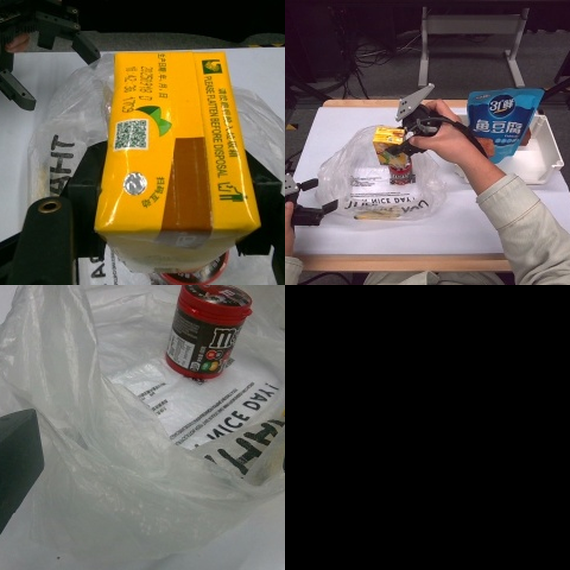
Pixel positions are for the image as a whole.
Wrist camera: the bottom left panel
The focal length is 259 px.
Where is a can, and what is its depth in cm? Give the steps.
Position in the image: (207, 330)
Edges: (172, 323), (237, 338)
Apparent span = √((237 - 172)² + (338 - 323)²) = 67 px
Physical span ≈ 6.1 cm
Distance from the camera = focal length × physical span / apparent span = 259 × 6.1 / 67 = 23.6 cm
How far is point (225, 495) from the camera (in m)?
0.115
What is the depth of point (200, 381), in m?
0.260
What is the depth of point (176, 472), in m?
0.129
